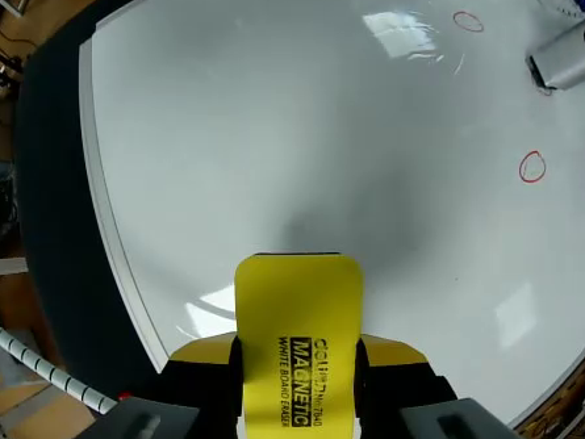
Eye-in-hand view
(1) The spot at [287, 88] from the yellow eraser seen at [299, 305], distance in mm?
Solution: Approximately 152 millimetres
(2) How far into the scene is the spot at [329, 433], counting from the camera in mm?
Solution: Approximately 88 millimetres
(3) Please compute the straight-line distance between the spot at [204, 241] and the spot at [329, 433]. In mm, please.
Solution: Approximately 138 millimetres
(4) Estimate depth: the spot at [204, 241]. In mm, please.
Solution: Approximately 179 millimetres
